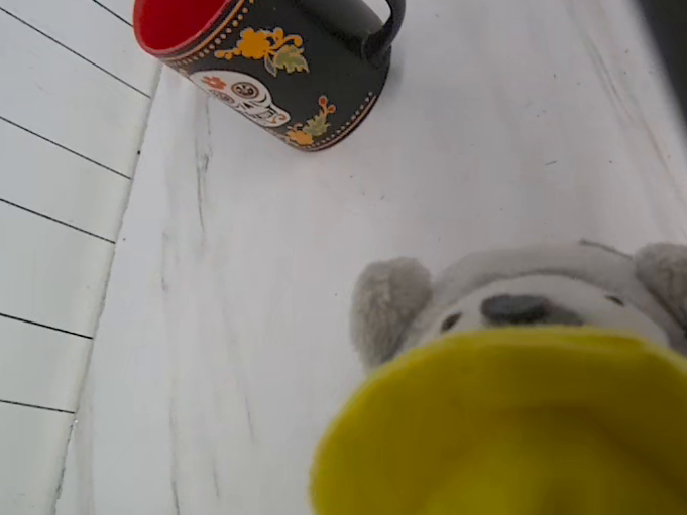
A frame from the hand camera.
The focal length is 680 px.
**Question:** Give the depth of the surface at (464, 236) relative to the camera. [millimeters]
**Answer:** 348 millimeters

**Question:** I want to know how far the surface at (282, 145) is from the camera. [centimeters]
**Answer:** 46.8 centimeters

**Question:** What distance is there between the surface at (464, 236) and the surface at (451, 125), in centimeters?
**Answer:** 6.6 centimeters

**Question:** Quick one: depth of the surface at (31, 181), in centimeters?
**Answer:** 57.5 centimeters

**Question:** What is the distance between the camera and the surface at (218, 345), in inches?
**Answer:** 17.4 inches

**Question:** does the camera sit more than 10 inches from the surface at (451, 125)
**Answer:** Yes

